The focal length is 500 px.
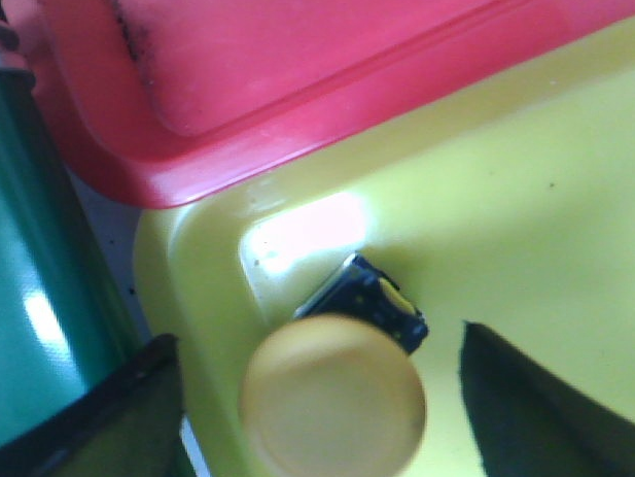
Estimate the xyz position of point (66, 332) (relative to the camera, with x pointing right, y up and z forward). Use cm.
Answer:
(-5.9, -2.2, 12.0)

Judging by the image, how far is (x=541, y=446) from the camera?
3.21 inches

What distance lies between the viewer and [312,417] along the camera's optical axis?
103mm

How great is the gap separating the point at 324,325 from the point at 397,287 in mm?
75

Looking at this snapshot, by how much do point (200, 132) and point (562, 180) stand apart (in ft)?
0.395

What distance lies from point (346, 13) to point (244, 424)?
0.425 ft

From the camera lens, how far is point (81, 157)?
0.483ft

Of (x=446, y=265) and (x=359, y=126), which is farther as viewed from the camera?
(x=446, y=265)

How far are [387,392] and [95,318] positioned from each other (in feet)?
0.240

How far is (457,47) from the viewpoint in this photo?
134mm

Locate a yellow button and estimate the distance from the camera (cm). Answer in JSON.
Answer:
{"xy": [336, 397], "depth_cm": 10.1}

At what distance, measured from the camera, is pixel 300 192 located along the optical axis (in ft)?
0.571

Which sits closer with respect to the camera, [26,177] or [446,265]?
[26,177]

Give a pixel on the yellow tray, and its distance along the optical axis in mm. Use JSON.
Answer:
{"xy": [524, 201], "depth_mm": 163}

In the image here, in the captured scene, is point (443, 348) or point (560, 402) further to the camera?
point (443, 348)

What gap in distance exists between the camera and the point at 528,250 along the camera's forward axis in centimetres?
16.5

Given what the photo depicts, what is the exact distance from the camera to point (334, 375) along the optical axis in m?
0.100

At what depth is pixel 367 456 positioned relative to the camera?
9.9cm

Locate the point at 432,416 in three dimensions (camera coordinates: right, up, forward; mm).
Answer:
(40, -62, 177)
